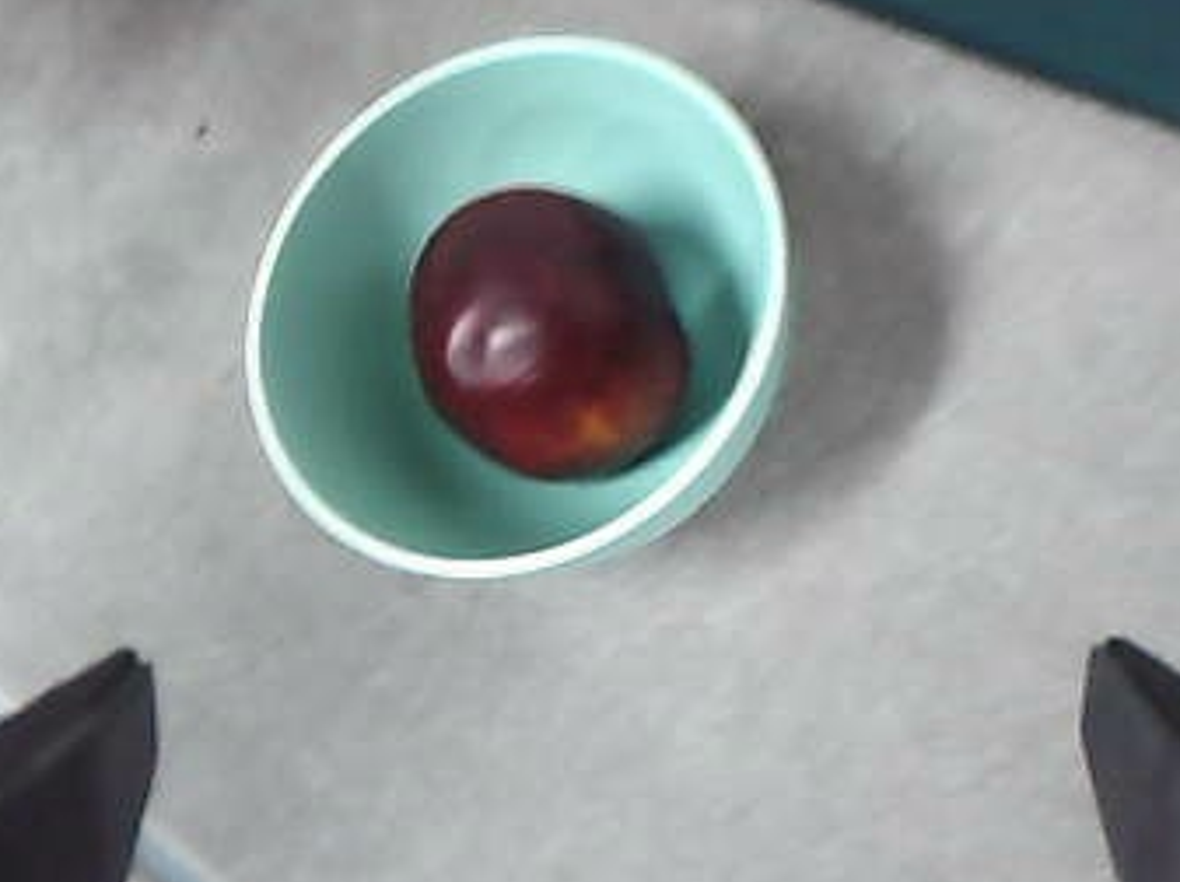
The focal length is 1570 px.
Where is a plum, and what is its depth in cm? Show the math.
Location: (547, 341)
Edge pixels: (490, 197), (598, 475)
Apparent size = √((598 − 490)² + (475 − 197)²) = 298 px
Physical size ≈ 6.3 cm
Distance from the camera = focal length × physical size ÷ apparent size = 1570 × 6.3 ÷ 298 = 33.2 cm
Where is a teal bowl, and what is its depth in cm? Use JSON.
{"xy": [604, 120], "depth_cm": 35.7}
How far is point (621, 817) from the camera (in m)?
0.335
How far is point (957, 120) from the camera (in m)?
0.366
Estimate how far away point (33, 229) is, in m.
0.450
